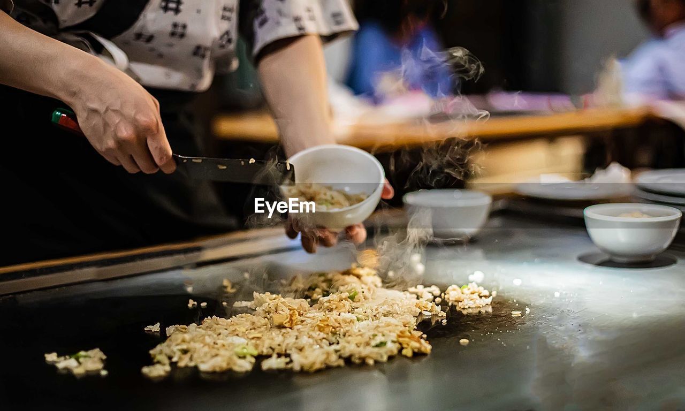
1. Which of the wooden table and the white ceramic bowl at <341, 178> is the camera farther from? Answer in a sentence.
Between the wooden table and the white ceramic bowl at <341, 178>, the more distant from the lens is the wooden table.
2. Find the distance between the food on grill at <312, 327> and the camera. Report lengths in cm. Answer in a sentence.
The food on grill at <312, 327> sits 95 cm from the camera.
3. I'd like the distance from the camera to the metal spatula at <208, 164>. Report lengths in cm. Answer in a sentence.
The metal spatula at <208, 164> is at a depth of 104 cm.
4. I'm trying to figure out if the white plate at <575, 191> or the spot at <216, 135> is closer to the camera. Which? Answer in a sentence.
Of the two, the white plate at <575, 191> and the spot at <216, 135>, the one nearest the camera is the white plate at <575, 191>.
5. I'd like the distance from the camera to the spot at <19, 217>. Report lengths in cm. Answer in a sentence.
Relative to the camera, the spot at <19, 217> sits at a depth of 119 cm.
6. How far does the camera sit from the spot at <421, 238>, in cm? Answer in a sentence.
The distance from the camera to the spot at <421, 238> is 123 cm.
